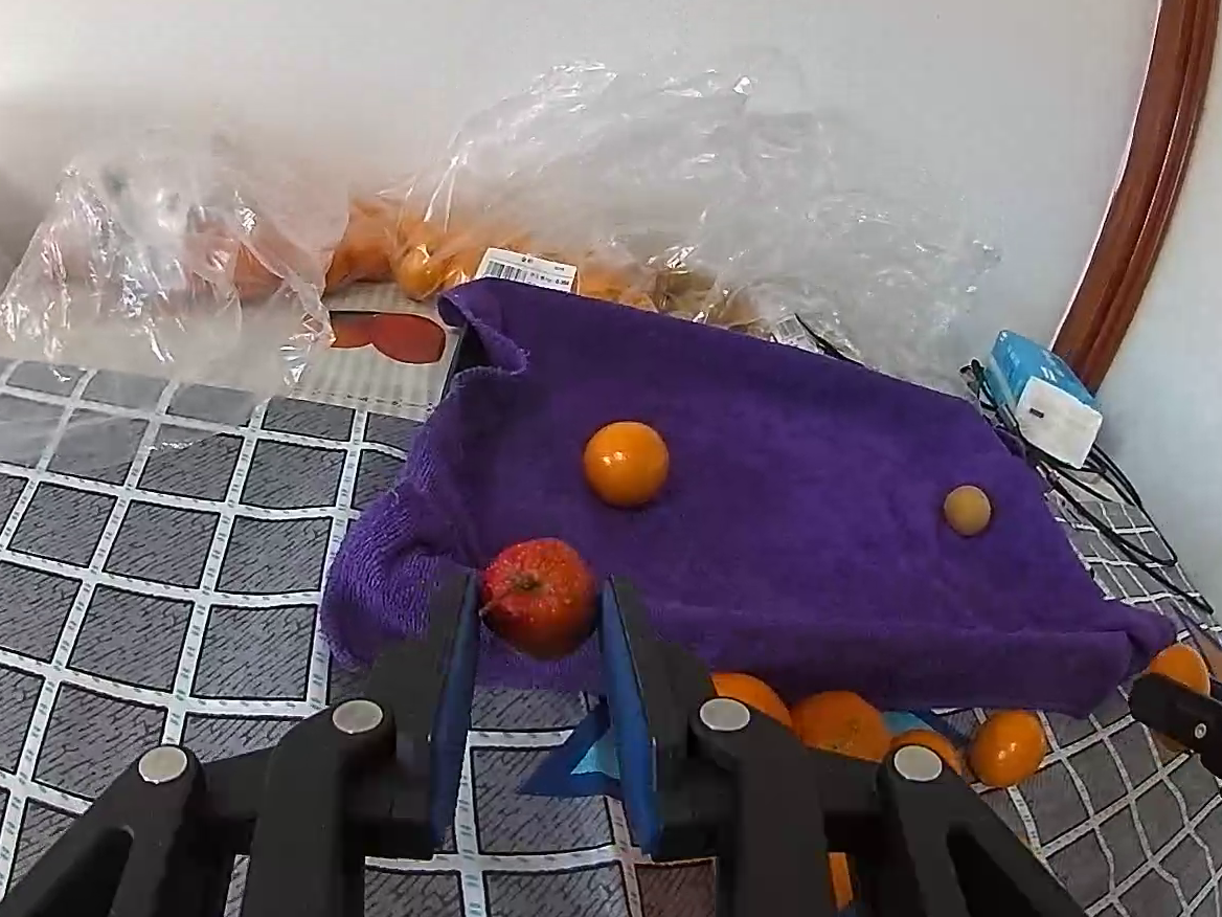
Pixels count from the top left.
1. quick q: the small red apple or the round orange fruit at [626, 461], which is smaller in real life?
the small red apple
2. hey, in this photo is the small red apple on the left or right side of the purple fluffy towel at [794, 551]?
left
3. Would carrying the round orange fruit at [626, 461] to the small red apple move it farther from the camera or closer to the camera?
closer
